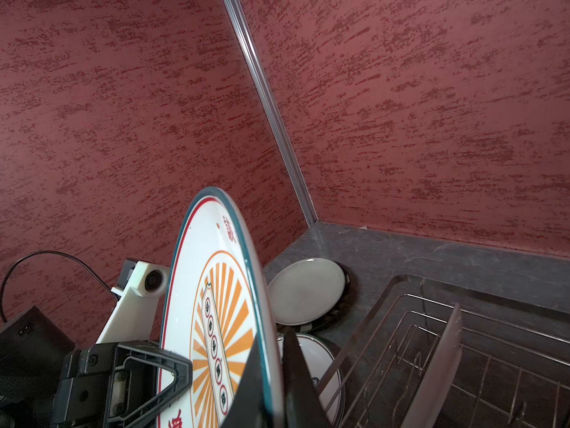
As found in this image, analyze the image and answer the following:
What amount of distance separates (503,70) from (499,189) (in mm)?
202

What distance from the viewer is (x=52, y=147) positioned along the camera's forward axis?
50.2 cm

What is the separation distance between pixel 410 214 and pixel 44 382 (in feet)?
2.366

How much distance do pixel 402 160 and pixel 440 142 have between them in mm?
91

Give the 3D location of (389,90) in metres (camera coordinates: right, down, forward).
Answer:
(0.225, -0.252, 0.530)

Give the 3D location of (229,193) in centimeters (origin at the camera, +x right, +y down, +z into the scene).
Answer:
(-18.3, -6.4, 76.5)

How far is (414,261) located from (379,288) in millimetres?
106

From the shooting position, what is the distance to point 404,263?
58.0 cm

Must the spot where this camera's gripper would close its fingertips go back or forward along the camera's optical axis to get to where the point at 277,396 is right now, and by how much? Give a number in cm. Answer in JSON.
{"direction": "back", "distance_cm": 2.9}

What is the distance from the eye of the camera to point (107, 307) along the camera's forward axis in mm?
587

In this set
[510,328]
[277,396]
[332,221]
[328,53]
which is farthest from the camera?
[332,221]

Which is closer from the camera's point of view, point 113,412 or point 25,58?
point 113,412

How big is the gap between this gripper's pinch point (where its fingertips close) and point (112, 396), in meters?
0.184

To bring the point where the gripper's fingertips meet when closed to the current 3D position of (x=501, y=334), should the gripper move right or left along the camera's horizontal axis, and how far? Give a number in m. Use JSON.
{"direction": "right", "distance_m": 0.330}

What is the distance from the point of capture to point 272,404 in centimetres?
6.5

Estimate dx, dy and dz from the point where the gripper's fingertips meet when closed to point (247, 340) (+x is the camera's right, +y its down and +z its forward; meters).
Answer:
(-0.012, 0.008, 0.020)

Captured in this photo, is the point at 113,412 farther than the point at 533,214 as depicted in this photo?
No

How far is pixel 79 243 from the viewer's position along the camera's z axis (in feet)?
1.783

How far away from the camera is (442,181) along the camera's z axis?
1.804ft

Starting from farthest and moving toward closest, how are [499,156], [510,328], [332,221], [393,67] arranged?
[332,221]
[393,67]
[499,156]
[510,328]

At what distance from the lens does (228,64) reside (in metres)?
0.731

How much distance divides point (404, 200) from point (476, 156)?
189 millimetres

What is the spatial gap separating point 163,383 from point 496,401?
0.395 meters

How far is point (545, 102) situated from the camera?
38.2cm

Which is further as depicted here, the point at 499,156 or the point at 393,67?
the point at 393,67

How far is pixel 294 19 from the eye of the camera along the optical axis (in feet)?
1.977

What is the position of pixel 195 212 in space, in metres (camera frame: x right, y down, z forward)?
(-0.066, -0.002, 0.172)
